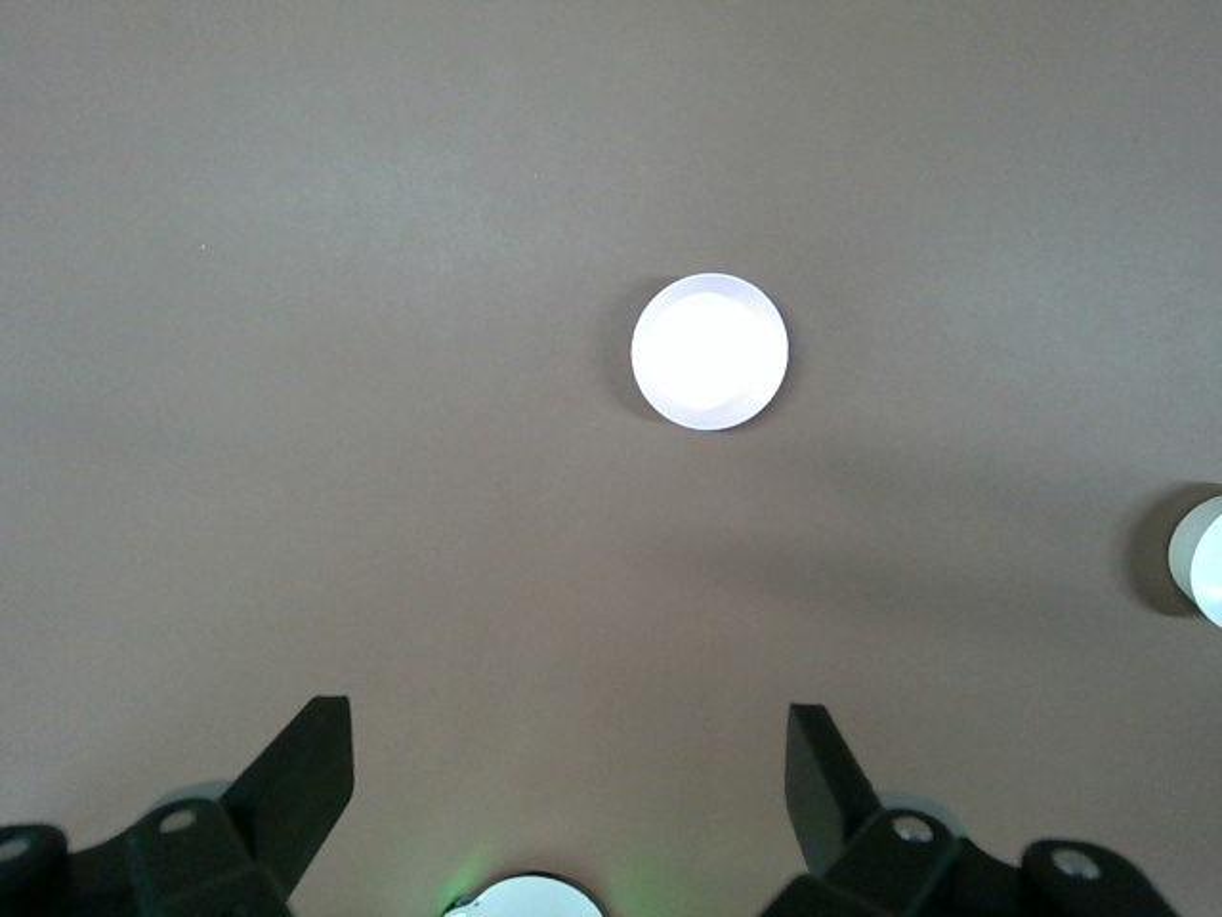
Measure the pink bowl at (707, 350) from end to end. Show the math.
Real size ≈ 12.5 cm
Edge pixels: (631, 352), (789, 352)
Apparent size = 789 - 631 = 158 px
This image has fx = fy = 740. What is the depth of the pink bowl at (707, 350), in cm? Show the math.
Distance = focal length · real size / apparent size = 740 · 12.5 / 158 = 58.5 cm
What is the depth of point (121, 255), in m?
0.627
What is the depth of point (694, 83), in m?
0.581
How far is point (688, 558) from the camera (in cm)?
64.5
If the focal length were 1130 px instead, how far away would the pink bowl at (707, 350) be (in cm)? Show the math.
Distance = focal length · real size / apparent size = 1130 · 12.5 / 158 = 89.4 cm
